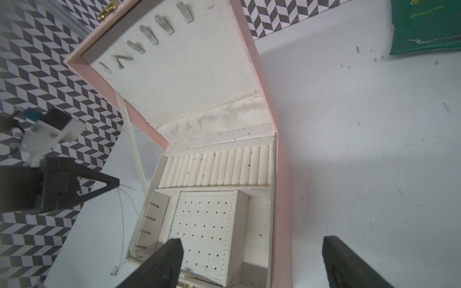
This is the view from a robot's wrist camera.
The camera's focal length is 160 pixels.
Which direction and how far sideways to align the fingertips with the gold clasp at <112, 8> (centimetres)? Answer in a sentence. Lining my fingers up with the gold clasp at <112, 8> takes a sideways move of 12.5 centimeters left.
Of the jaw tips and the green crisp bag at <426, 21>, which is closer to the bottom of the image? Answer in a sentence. The jaw tips are nearer the bottom of the image than the green crisp bag at <426, 21>.
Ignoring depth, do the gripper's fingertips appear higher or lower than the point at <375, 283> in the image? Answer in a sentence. In the image, the gripper's fingertips appear higher than the point at <375, 283>.
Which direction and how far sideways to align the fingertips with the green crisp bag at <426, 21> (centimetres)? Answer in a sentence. Lining my fingers up with the green crisp bag at <426, 21> takes a sideways move of 28.6 centimeters right.
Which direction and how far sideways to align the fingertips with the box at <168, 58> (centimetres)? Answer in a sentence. Lining my fingers up with the box at <168, 58> takes a sideways move of 9.1 centimeters left.
